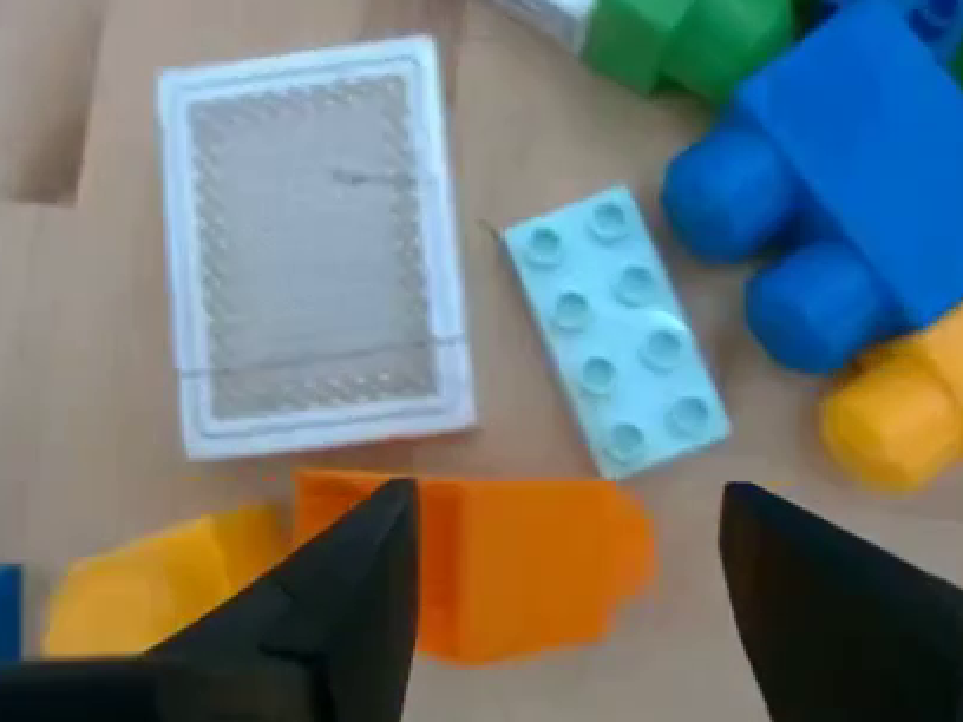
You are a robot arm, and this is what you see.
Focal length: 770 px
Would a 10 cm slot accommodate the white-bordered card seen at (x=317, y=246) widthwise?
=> Yes.
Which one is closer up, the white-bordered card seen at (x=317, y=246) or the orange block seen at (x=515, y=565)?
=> Looks like the orange block.
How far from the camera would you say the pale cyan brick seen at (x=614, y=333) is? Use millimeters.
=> I'd estimate 172 mm.
